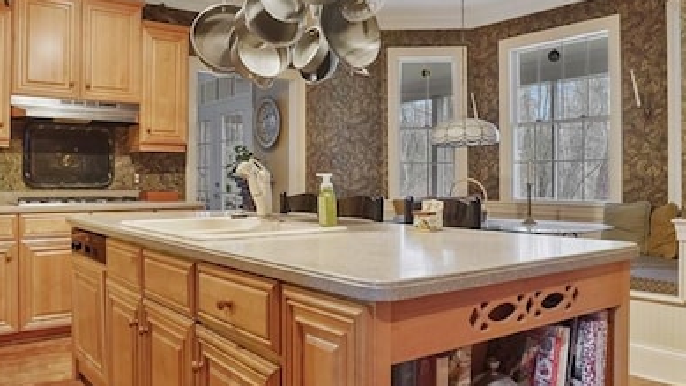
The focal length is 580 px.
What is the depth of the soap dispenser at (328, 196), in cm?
226.0
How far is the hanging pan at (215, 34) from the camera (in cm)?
244.3
